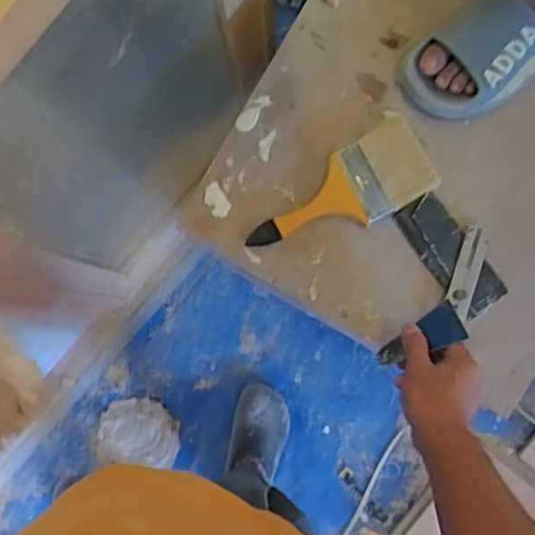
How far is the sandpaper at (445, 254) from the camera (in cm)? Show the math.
Edge pixels: (416, 199), (493, 303)
Physical size parallel to the image plane ≈ 14.9 cm
Size in the image = √((493 - 416)² + (303 - 199)²) = 129 px
Focal length ≈ 600 px
Distance from the camera = focal length · physical size / size in the image = 600 · 14.9 / 129 = 69.3 cm
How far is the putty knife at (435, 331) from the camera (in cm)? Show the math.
Edge pixels: (379, 363), (454, 308)
Physical size parallel to the image plane ≈ 10.1 cm
Size in the image = √((454 - 379)² + (363 - 308)²) = 93 px
Distance from the camera = focal length · physical size / size in the image = 600 · 10.1 / 93 = 65.2 cm
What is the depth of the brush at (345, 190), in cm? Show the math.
Edge pixels: (245, 245), (409, 126)
Physical size parallel to the image plane ≈ 24.0 cm
Size in the image = √((409 - 245)² + (245 - 126)²) = 203 px
Distance from the camera = focal length · physical size / size in the image = 600 · 24.0 / 203 = 70.9 cm
